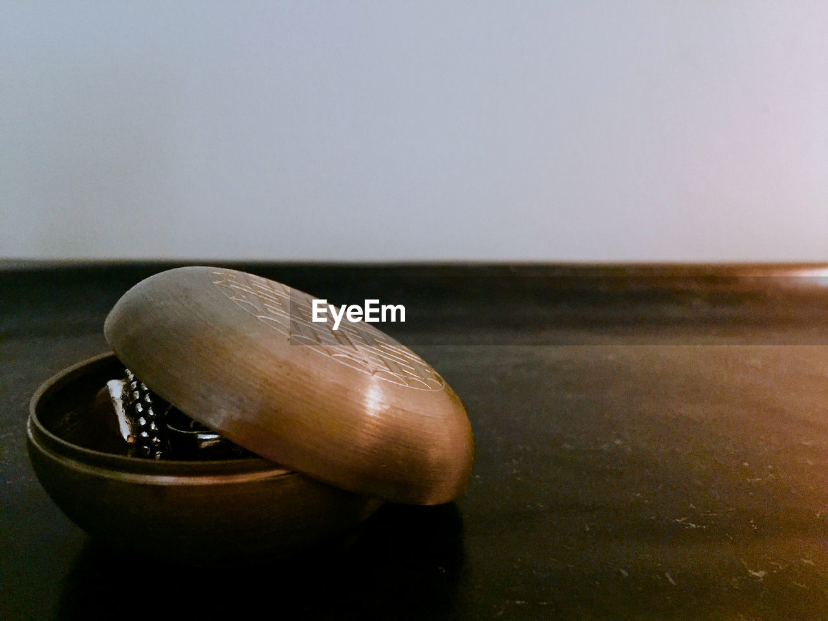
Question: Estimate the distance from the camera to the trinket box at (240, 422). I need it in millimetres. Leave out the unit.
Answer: 202

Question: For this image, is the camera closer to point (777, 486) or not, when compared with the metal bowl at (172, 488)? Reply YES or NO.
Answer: NO

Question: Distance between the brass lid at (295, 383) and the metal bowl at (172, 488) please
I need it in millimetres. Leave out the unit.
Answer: 36

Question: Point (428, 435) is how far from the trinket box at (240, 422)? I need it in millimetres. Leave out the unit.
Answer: 48

